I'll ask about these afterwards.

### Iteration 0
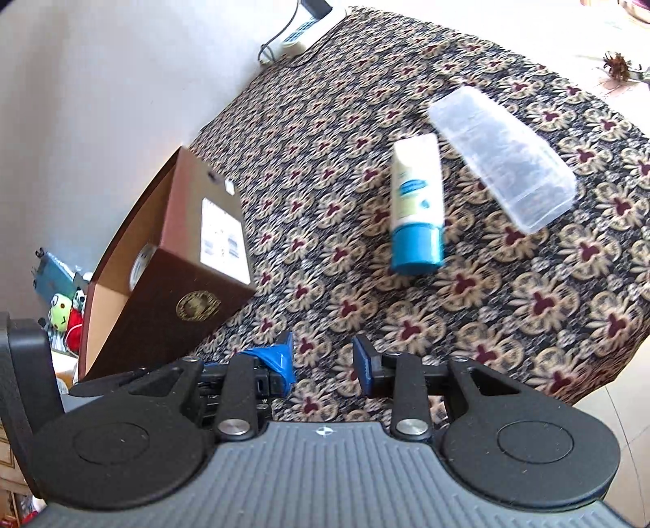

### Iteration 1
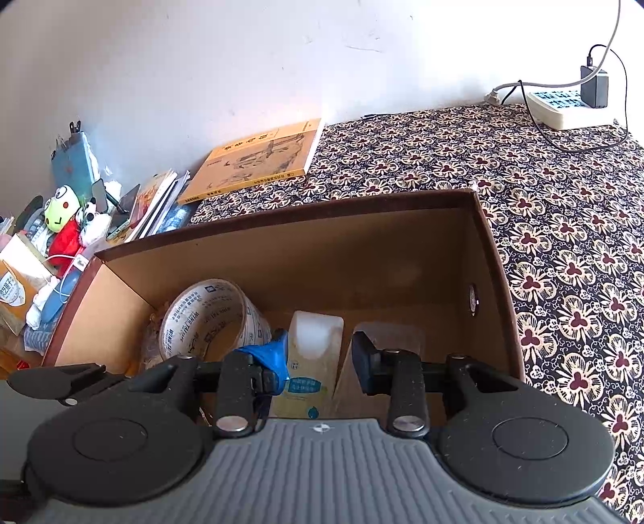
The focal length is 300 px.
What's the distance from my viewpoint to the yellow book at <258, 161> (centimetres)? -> approx. 47 cm
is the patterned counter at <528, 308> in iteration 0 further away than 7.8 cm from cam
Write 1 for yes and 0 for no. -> 1
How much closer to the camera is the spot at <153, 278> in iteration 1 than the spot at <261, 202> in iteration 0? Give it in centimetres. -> 12 cm
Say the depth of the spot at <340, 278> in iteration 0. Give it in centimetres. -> approx. 25 cm
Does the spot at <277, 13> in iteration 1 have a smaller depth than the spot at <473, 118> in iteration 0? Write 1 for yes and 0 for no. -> 0
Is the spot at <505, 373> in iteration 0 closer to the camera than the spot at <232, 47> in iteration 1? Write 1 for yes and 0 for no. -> 1
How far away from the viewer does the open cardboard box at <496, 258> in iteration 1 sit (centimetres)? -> approx. 11 cm
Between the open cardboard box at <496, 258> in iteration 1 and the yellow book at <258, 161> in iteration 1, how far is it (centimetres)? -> approx. 44 cm
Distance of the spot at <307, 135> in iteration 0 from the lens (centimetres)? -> approx. 37 cm
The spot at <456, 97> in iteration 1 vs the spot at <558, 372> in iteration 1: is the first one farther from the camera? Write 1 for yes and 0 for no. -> 1
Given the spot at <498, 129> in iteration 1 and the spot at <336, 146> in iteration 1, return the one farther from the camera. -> the spot at <336, 146> in iteration 1
